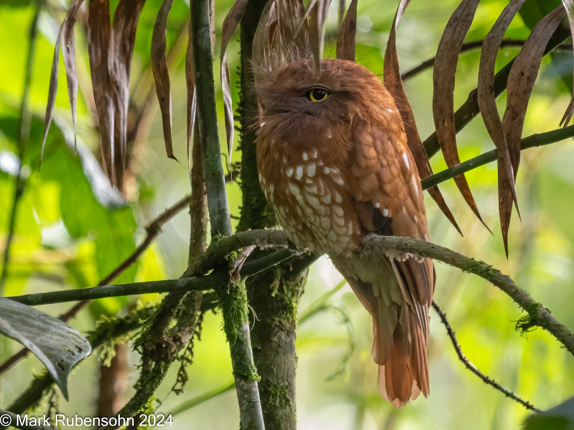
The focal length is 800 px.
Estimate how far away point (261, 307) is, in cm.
70.6
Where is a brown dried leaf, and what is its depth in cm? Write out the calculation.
Location: (520, 101)
Opposite edges: (507, 254), (553, 10)
Size in the image = √((553 − 507)² + (254 − 10)²) = 248 px
True size ≈ 17.0 cm
Depth = focal length × true size ÷ size in the image = 800 × 17.0 ÷ 248 = 54.8 cm
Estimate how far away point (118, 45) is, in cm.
65.5
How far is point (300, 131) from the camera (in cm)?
65.1
